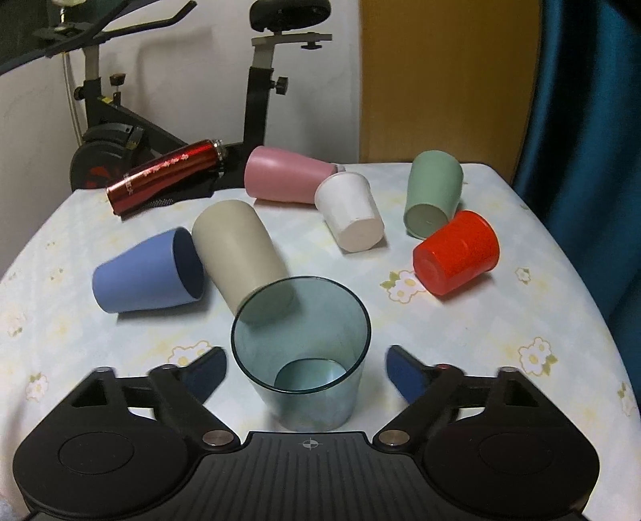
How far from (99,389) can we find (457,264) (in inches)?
10.29

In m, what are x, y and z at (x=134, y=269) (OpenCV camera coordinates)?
(-0.162, -0.008, 0.238)

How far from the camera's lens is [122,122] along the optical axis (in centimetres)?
75.5

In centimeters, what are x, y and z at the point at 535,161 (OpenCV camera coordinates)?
(42.4, -22.2, 41.8)

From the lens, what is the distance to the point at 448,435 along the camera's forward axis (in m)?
0.054

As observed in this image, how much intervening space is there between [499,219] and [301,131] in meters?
0.919

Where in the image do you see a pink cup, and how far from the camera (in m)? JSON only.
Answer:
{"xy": [287, 180], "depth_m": 0.358}

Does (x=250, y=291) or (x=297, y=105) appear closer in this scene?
(x=250, y=291)

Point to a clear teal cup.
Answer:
(303, 353)

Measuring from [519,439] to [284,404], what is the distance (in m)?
0.097

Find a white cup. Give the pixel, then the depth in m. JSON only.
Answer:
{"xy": [353, 213], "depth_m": 0.291}

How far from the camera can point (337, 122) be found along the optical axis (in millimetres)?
1043

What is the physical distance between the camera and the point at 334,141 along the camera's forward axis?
109.7 cm

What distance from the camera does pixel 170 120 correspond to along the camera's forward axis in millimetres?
1022

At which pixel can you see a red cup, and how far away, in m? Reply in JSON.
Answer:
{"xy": [459, 253], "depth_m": 0.240}

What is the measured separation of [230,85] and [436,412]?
47.50 inches

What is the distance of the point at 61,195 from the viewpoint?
3.074ft

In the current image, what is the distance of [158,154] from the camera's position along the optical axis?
0.857 m

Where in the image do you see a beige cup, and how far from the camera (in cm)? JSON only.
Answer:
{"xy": [240, 257], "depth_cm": 24.3}

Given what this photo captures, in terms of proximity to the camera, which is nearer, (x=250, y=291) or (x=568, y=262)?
(x=250, y=291)

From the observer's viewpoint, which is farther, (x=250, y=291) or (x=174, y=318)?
(x=174, y=318)

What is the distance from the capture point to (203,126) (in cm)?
105.0

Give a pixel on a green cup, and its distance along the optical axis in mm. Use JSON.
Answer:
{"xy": [433, 198], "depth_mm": 293}
